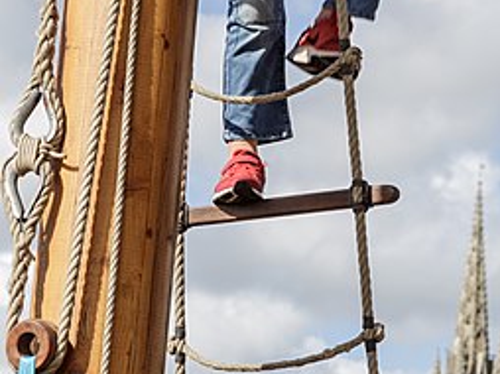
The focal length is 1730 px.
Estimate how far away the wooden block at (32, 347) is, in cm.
311.3
